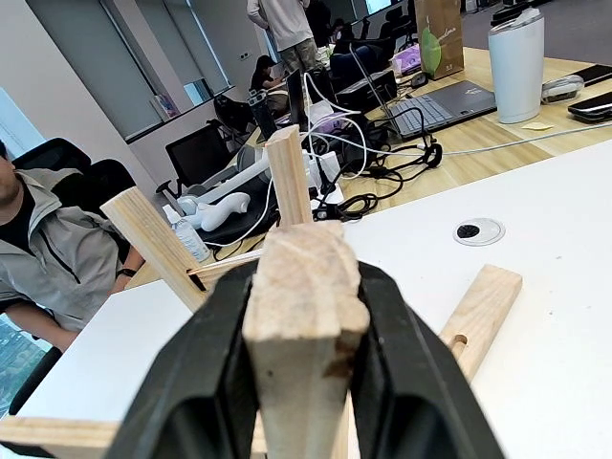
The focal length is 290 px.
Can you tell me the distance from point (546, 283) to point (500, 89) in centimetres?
47.3

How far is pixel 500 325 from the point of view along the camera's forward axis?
266 mm

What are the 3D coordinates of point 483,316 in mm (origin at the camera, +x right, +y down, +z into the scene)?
(161, 63, 264)

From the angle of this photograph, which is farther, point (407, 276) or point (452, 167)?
point (452, 167)

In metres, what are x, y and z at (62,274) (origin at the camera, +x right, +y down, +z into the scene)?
(-0.707, 0.082, 0.846)

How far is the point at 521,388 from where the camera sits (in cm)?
22.6

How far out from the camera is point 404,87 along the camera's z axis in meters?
1.190

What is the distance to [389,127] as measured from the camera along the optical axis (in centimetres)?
81.3

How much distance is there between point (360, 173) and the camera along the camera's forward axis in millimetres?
622

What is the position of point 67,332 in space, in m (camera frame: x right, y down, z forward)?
(-0.733, 0.263, 0.894)

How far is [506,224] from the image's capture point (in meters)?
0.370

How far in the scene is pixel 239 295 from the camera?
69mm

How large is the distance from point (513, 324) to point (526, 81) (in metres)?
0.517

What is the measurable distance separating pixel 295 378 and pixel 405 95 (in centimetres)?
123.7

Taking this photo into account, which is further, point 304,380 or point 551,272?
point 551,272

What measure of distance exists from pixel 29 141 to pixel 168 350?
1.834 m

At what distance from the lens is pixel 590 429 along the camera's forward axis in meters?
0.190

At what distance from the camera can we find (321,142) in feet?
2.202

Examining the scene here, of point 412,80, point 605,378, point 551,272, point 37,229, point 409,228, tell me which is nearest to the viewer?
point 605,378

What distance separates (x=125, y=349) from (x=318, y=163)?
1.589 feet

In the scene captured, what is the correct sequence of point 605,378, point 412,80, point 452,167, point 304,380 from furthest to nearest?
point 412,80, point 452,167, point 605,378, point 304,380

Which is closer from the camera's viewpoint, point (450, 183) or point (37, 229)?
point (450, 183)

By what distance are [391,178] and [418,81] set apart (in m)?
0.774
